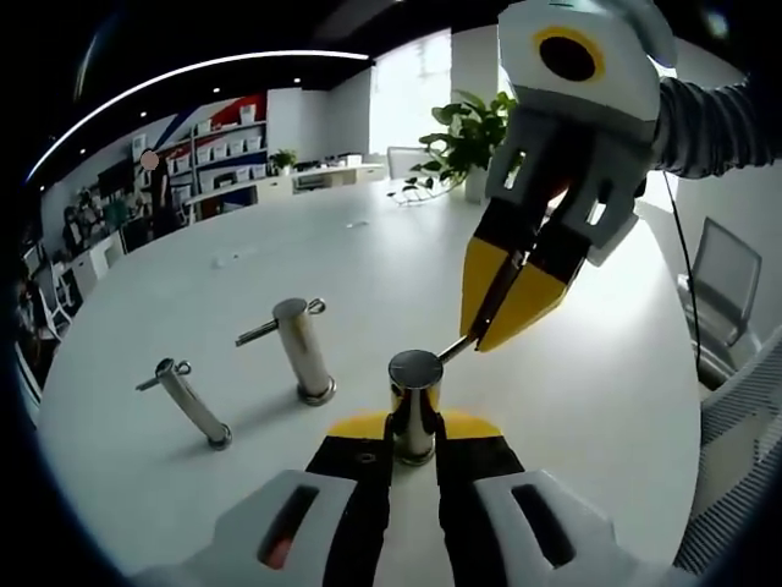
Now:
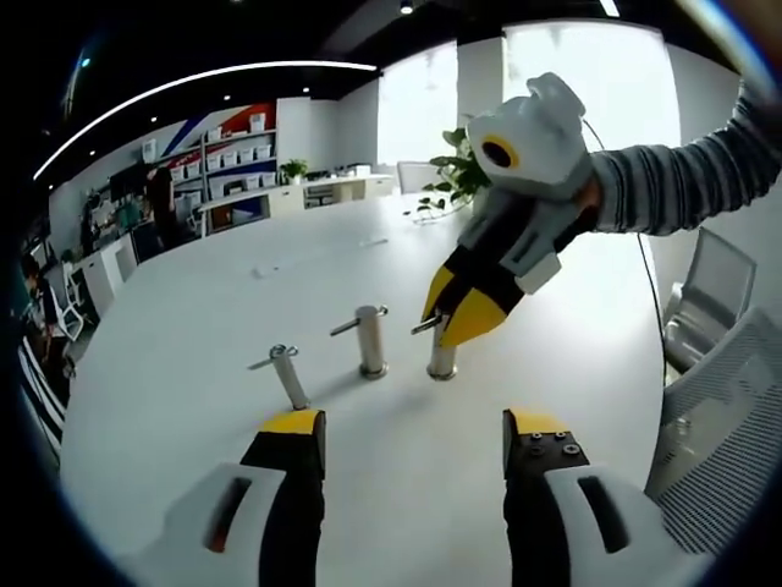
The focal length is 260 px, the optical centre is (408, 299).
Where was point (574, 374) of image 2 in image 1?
[602, 393]
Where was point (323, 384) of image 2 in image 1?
[246, 410]
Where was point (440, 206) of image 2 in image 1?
[428, 186]
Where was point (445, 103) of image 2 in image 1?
[438, 91]
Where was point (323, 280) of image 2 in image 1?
[281, 268]
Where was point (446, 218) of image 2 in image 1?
[435, 200]
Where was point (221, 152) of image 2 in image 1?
[211, 145]
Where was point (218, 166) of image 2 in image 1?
[207, 159]
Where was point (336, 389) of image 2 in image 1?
[264, 417]
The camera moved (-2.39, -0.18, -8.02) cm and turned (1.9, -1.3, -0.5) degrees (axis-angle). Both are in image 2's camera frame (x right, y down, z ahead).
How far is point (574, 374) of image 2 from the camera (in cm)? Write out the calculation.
In image 1: (602, 393)
Lens distortion: too large to triangulate
Estimated depth ≈ 21.8 cm
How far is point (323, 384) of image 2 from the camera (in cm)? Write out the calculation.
In image 1: (246, 410)
Lens distortion: too large to triangulate
Estimated depth ≈ 21.5 cm
